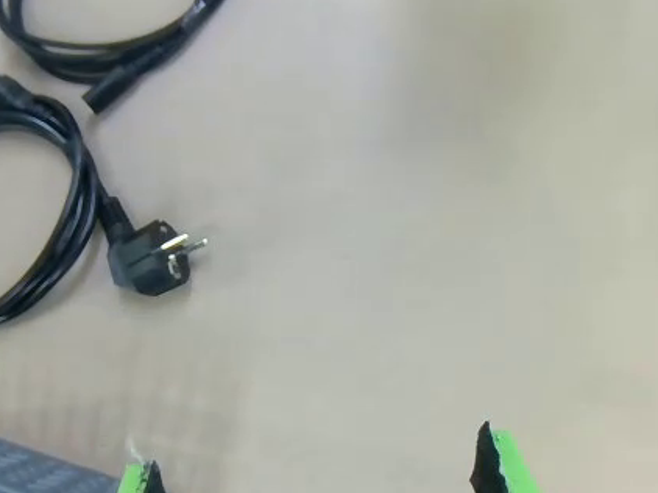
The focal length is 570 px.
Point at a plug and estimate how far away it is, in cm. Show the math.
Pixel: (148, 258)
Edge pixels: (156, 222), (156, 295)
Size in the image = 295 - 222 = 73 px
Actual size: about 3.9 cm
Distance from the camera = focal length * actual size / size in the image = 570 * 3.9 / 73 = 30.5 cm
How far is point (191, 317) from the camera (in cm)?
31.2
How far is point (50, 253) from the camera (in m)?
0.29
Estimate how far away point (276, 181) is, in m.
0.31
